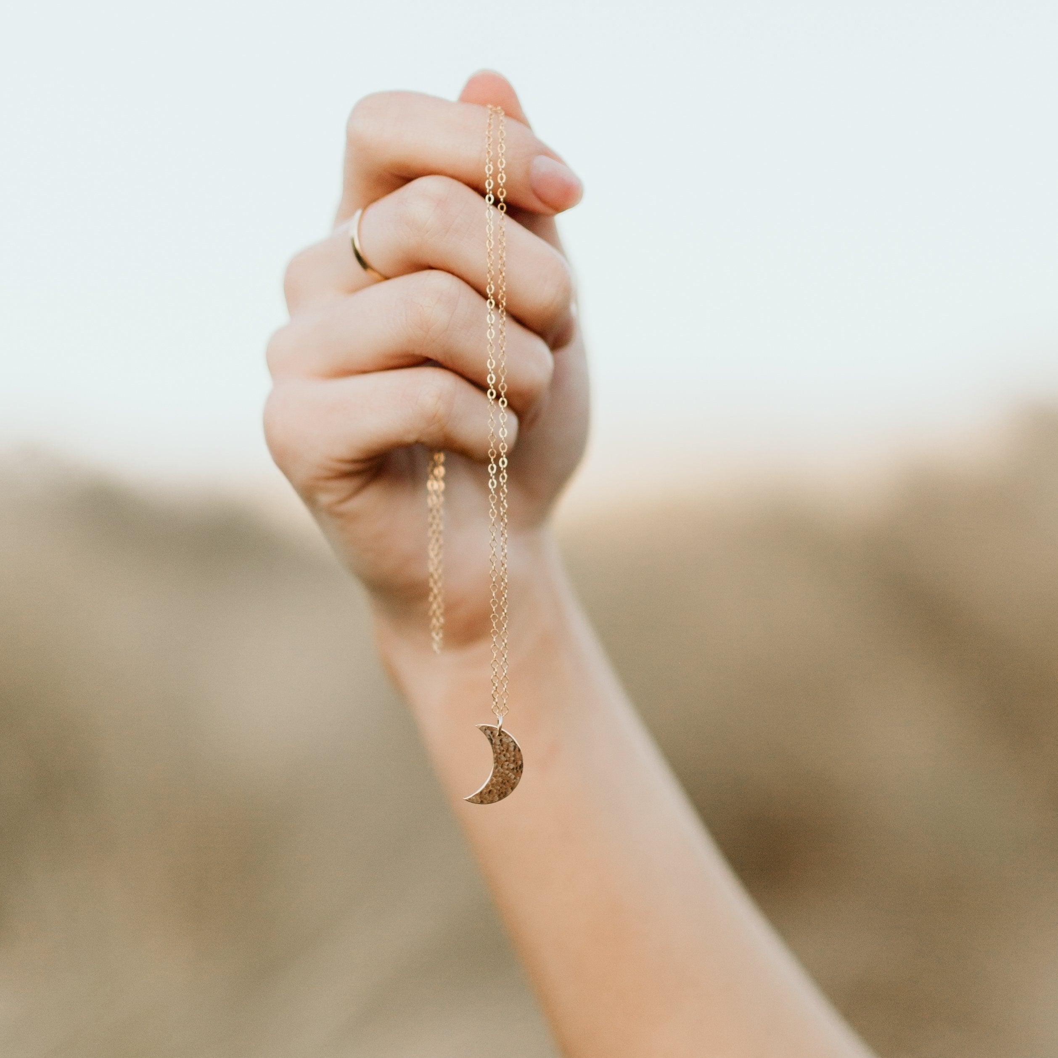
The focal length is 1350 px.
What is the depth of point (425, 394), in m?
0.260
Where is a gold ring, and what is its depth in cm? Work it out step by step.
Position in the image: (358, 250)
Opposite edges: (353, 215), (372, 278)
Size in the image = √((372 - 353)² + (278 - 215)²) = 66 px
True size ≈ 1.3 cm
Depth = focal length · true size / size in the image = 1350 · 1.3 / 66 = 26.6 cm
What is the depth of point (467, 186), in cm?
26.2
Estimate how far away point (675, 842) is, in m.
0.309
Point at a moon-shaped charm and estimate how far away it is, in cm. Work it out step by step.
Position in the image: (499, 766)
Opposite edges: (493, 803), (501, 727)
Size in the image = √((501 - 493)² + (803 - 727)²) = 76 px
True size ≈ 1.5 cm
Depth = focal length · true size / size in the image = 1350 · 1.5 / 76 = 26.6 cm
